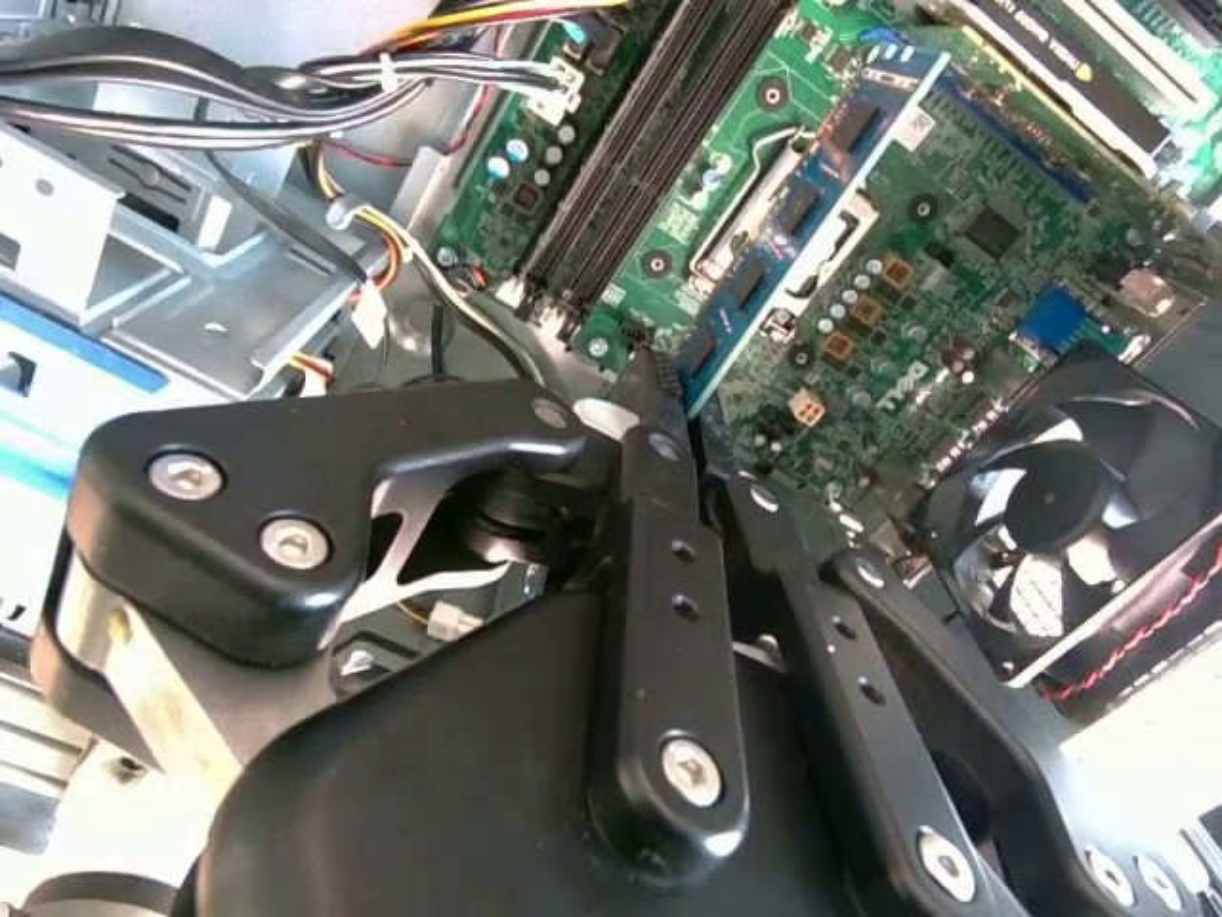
**Question:** In the real world, how wide is the black fan at 1070,507 (centimetres)? Format: JSON
**Answer:** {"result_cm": 9.1}

**Question:** Please tell me the depth of the black fan at 1070,507 as seen from the camera. Use centimetres. Format: JSON
**Answer:** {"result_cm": 23.7}

